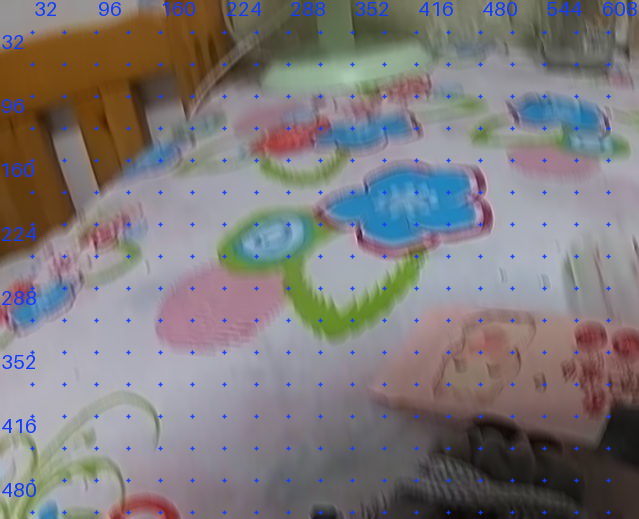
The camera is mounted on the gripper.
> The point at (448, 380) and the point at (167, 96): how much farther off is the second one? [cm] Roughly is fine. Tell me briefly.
Looks like 55 cm.
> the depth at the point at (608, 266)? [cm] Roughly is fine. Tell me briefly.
Roughly 17 cm.
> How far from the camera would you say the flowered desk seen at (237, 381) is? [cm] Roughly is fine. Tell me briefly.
Estimated at 18 cm.
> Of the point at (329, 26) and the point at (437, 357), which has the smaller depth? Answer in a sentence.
The closer one is the point at (437, 357).
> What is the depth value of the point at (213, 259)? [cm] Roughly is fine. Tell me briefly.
Close to 26 cm.
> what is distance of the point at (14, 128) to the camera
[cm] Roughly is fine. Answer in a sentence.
That's 72 cm.
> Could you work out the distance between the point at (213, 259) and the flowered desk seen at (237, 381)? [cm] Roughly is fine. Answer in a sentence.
My estimate is 9 cm.
